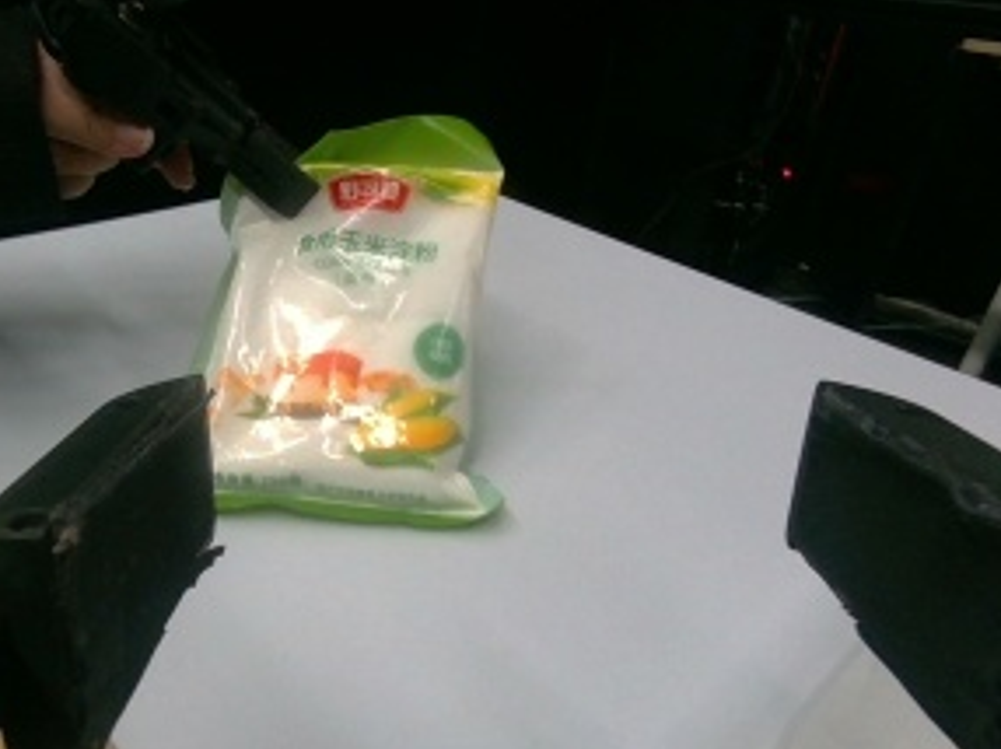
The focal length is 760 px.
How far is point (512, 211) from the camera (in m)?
0.685
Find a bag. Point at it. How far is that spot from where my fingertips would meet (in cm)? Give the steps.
Where the fingertips would meet: pixel (485, 432), depth ~ 11.2 cm
Bag: pixel (362, 341), depth ~ 34.4 cm
Forward = object depth - fingertip depth = 34.4 - 11.2 = 23.2 cm
Right of the fingertips ~ -3.7 cm
Down from the fingertips ~ -2.7 cm
Distance = sqrt(forward**2 + right**2 + down**2) = sqrt(23.2**2 + (-3.7)**2 + (-2.7)**2) = 23.6 cm
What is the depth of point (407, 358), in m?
0.341
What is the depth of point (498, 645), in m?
0.277
